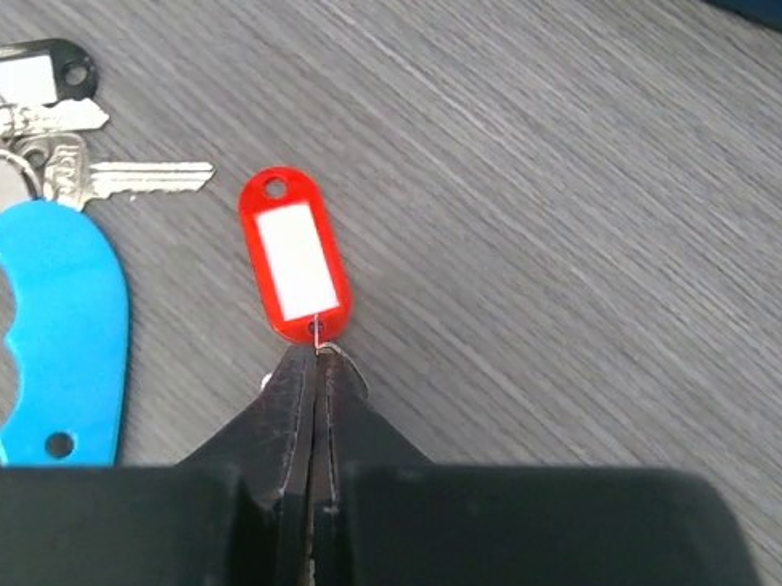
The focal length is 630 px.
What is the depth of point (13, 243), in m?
0.15
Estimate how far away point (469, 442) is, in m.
0.15
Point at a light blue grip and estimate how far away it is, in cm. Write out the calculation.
Pixel: (68, 339)
Endpoints: (5, 339), (128, 327)
Apparent size = √((128 − 5)² + (339 − 327)²) = 124 px
True size ≈ 2.8 cm
Depth = focal length × true size ÷ apparent size = 630 × 2.8 ÷ 124 = 14.2 cm
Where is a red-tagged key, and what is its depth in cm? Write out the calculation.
Pixel: (293, 243)
Endpoints: (268, 169), (320, 341)
Apparent size = √((320 − 268)² + (341 − 169)²) = 180 px
True size ≈ 4.7 cm
Depth = focal length × true size ÷ apparent size = 630 × 4.7 ÷ 180 = 16.4 cm
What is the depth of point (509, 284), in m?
0.16
